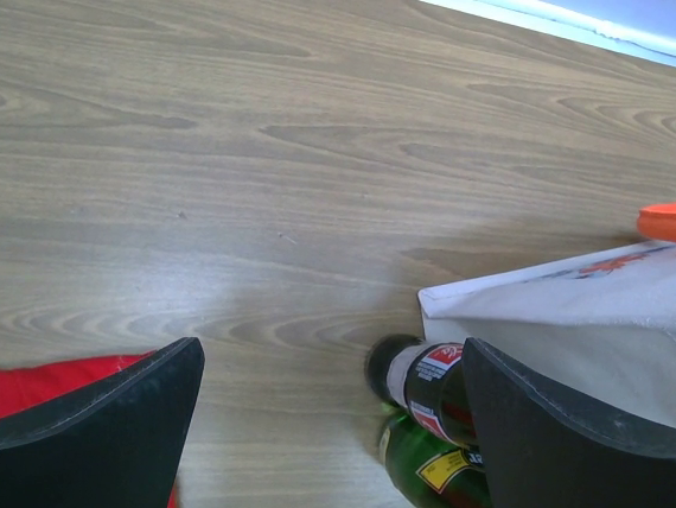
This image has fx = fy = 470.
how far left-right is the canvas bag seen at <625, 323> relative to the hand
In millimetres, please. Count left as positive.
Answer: -125
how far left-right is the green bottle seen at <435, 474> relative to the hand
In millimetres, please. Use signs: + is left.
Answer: -61
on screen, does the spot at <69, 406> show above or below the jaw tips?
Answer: below
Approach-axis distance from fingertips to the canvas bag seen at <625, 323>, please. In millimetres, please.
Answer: 35
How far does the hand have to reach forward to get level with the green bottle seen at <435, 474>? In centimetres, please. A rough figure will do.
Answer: 2
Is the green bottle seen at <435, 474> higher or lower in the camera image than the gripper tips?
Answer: lower
